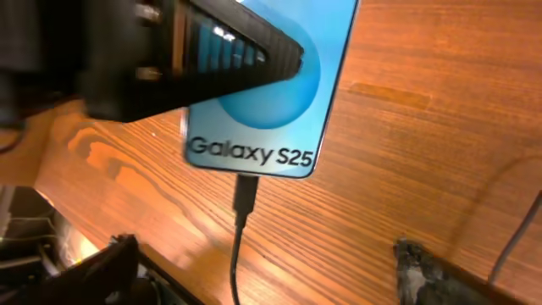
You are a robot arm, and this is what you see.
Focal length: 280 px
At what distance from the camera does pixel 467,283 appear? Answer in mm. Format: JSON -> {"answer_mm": 64}
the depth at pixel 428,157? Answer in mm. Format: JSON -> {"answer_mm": 288}
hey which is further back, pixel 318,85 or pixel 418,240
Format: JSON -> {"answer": "pixel 418,240"}
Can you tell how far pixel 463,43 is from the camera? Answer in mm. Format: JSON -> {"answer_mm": 286}
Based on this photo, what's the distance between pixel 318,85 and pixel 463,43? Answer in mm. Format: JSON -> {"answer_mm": 250}
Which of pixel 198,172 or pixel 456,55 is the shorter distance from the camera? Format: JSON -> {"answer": "pixel 456,55"}
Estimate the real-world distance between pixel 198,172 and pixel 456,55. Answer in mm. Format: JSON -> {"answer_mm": 373}
